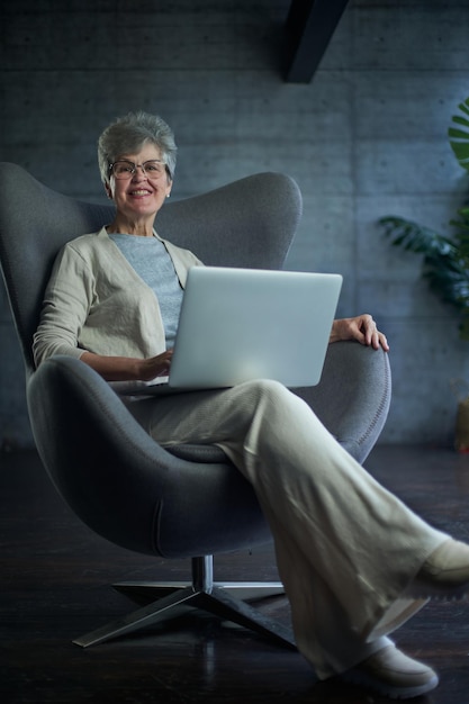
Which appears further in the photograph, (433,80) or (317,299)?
(433,80)

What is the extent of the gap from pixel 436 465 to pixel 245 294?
3246mm

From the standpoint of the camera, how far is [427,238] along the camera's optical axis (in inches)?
214

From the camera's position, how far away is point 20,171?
224 cm

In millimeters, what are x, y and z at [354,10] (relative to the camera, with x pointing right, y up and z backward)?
(796, 2258, -5574)

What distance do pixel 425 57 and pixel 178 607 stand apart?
4588 millimetres

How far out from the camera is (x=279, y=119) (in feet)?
18.2

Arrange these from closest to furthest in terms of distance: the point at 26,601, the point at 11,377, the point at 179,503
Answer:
the point at 179,503 < the point at 26,601 < the point at 11,377

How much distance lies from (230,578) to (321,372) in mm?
770

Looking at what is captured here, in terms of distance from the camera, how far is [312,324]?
1.74m

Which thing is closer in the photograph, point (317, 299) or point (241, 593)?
point (317, 299)

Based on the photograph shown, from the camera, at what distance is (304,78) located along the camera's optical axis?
5473 millimetres

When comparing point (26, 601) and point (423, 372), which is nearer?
point (26, 601)

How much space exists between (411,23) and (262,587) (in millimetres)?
4534

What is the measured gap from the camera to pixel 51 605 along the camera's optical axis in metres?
2.09

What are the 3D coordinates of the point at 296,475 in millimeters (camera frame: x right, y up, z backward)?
(113, -224, -1535)

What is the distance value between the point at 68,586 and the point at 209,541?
0.76 metres

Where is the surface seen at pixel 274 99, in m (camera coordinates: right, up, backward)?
(0.27, 1.66, -5.54)

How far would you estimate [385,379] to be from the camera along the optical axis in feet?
6.44

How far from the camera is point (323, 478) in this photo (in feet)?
4.97

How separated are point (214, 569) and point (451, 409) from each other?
3.45 meters

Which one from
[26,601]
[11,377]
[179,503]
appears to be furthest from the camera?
[11,377]

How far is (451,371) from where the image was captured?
219 inches
